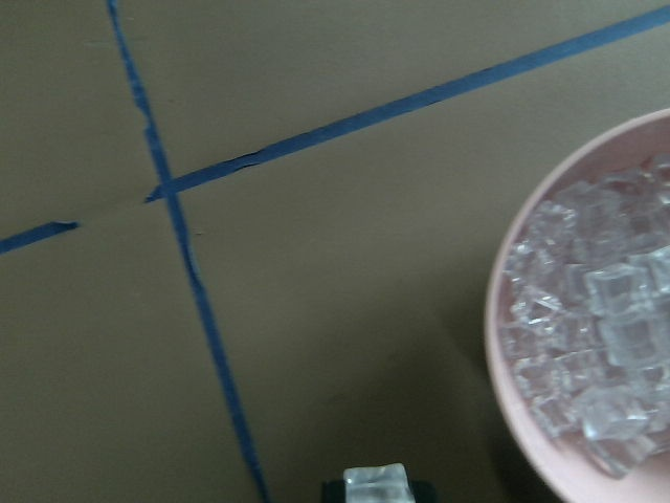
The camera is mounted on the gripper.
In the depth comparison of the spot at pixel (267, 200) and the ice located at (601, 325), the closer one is the ice located at (601, 325).
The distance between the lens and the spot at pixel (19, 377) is 0.360m.
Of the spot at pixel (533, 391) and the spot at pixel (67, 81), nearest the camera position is the spot at pixel (533, 391).
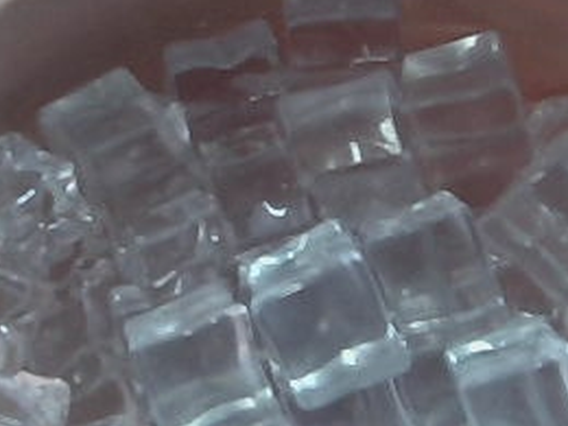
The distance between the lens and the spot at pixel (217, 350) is 0.199m.
